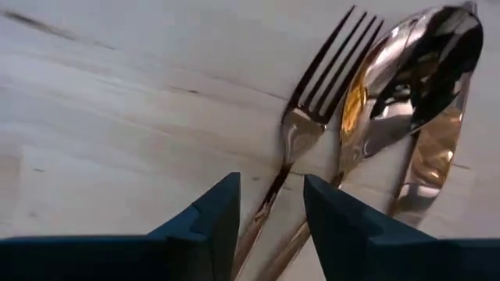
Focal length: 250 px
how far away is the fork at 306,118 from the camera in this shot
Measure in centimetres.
Around 11.8 centimetres.

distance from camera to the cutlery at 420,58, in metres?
Roughly 0.103 metres from the viewpoint.

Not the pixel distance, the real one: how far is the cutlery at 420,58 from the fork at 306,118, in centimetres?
They're about 5.2 centimetres apart.

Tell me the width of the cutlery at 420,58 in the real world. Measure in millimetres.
Around 40 millimetres, I'd say.

